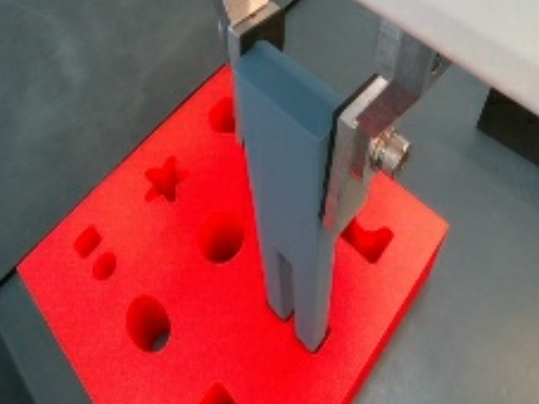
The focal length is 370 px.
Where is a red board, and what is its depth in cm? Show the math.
Location: (165, 245)
Opposite edges: (70, 216), (348, 403)
Span in pixels = √((348 − 70)² + (403 − 216)²) = 335 px
Real span ≈ 23.5 cm
Depth = focal length × real span ÷ span in pixels = 370 × 23.5 ÷ 335 = 26.0 cm
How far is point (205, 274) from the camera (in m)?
0.263
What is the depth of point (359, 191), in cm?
13.2
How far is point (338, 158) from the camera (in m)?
0.115
